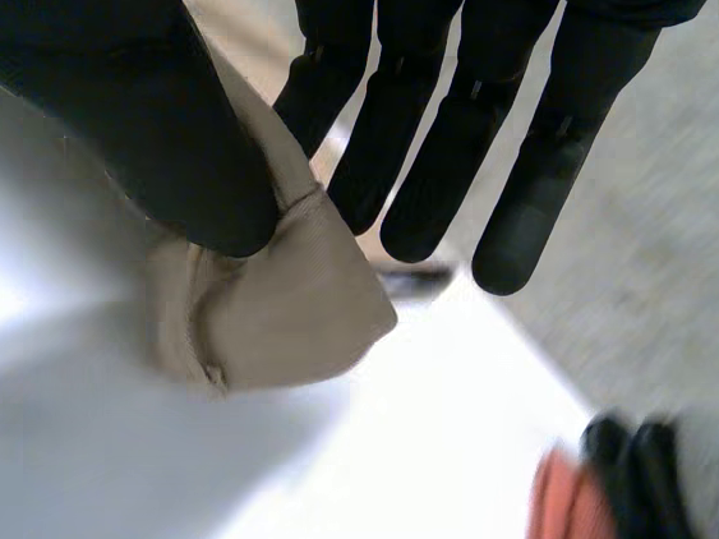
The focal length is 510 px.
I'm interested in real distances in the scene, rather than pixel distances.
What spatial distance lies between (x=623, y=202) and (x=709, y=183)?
0.073 metres

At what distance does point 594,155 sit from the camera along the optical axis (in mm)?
519

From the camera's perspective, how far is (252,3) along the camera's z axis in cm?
63.7

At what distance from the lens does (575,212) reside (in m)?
0.534

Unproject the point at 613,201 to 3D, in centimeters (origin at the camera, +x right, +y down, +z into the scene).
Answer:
(25.9, -7.0, 51.9)

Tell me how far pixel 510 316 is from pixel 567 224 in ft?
0.388

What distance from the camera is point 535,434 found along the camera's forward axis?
1.534 feet

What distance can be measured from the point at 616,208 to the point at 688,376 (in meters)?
0.186

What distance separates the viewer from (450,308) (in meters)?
0.510

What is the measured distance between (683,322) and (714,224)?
0.329ft

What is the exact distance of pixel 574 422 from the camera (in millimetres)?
521

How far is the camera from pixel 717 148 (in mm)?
480

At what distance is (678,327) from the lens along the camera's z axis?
51.4 centimetres

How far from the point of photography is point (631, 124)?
1.651 feet

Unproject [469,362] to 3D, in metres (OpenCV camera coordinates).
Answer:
(0.102, 0.087, 0.473)

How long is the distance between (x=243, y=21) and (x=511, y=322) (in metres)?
0.501

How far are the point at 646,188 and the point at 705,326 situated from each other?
0.488 ft

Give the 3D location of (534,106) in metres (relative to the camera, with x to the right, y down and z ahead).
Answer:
(0.184, -0.171, 0.535)
